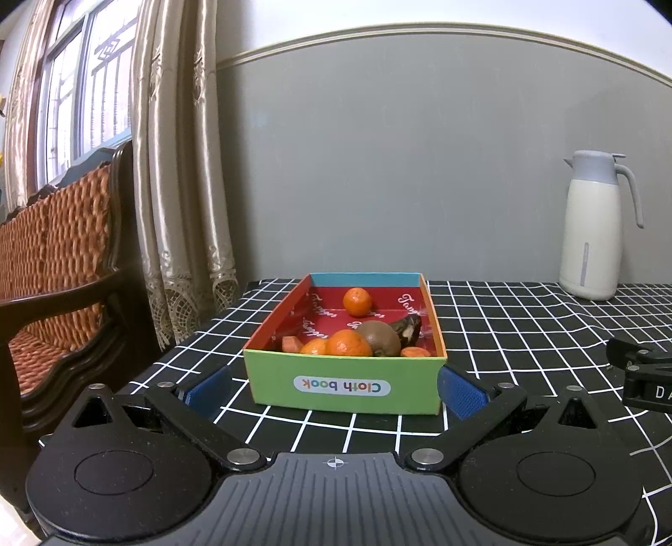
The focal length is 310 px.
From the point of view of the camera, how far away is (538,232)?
53.4 cm

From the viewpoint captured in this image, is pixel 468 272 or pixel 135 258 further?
pixel 135 258

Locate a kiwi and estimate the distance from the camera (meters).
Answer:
[381,338], 0.297 meters

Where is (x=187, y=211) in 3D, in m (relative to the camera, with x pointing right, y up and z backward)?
(-0.327, 0.171, -0.621)

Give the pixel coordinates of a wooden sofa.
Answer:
(55,261)

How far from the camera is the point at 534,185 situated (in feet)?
1.68

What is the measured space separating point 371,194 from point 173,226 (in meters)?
0.41

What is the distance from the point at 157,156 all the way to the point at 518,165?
728mm

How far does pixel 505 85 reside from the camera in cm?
46.4

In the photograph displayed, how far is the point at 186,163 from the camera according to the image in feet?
1.95

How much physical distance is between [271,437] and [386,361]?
0.11 meters

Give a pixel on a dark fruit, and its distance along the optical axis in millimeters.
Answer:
(406,328), 339 millimeters

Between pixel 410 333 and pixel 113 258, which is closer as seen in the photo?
pixel 410 333

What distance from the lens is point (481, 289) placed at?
1.731ft

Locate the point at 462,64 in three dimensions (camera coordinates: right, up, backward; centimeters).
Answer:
(25.4, 45.2, -47.4)

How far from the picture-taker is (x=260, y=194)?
67.4 cm

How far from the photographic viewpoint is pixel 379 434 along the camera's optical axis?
22.7 cm

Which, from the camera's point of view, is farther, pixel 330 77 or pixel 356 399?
pixel 330 77

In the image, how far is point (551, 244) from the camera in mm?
532

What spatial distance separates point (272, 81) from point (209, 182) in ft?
0.89
